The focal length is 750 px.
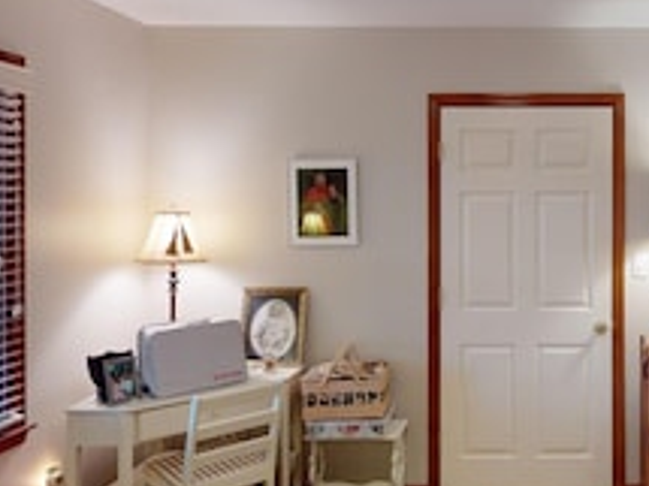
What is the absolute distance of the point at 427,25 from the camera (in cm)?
382

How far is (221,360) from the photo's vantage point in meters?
3.43

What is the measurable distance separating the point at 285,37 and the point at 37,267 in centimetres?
158

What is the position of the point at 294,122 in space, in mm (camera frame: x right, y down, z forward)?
(-103, -605, 4021)

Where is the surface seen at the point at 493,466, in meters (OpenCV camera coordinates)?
(0.88, 1.15, 3.76)

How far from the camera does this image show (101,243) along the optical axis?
12.5 ft

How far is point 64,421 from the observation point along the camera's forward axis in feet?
11.5

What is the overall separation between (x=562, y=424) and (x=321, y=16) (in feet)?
7.68

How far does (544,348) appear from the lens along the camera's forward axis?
371 cm

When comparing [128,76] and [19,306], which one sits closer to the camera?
[19,306]

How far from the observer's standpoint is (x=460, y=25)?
12.4 ft

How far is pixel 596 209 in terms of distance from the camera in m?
3.64

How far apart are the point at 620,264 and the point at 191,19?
243 cm

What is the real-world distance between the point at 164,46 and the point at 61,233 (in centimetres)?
116

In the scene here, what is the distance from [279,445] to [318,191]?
49.5 inches

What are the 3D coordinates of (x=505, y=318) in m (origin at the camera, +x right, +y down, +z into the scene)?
(0.94, 0.39, 3.76)

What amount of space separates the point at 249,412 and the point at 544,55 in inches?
86.6

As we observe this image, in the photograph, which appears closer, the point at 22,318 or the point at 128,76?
the point at 22,318

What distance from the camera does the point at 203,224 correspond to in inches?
162

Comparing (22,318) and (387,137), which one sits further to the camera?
(387,137)

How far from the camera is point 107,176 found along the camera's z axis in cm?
384
